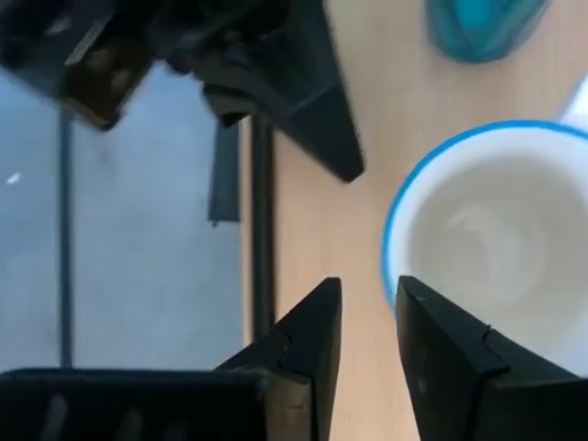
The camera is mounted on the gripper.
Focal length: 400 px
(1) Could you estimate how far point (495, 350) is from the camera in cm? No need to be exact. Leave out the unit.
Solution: 6
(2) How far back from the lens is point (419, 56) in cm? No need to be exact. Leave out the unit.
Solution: 23
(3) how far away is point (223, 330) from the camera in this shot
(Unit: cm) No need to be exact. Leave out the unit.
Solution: 135
